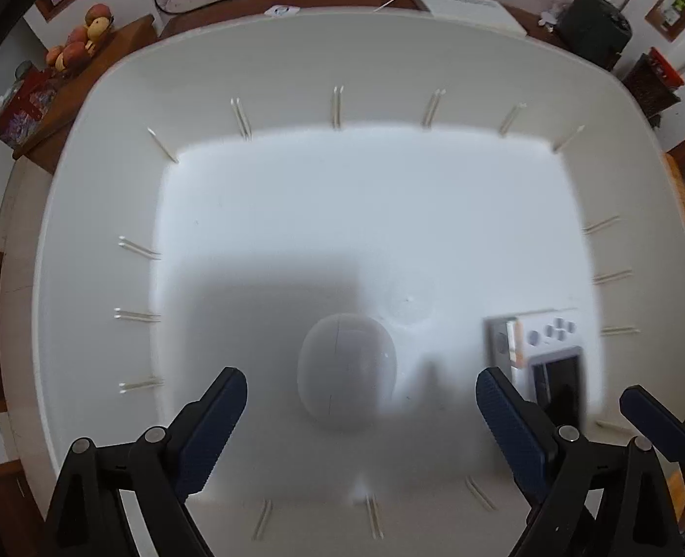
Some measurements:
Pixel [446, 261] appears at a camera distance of 16.0 cm.
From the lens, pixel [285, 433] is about 14.0 cm away.
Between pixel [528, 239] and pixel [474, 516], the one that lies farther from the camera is pixel [528, 239].
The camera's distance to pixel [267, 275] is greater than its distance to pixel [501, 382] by 7.1 cm.
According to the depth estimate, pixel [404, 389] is 14.7 cm from the camera.
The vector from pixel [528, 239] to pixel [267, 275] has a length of 15.9 cm.
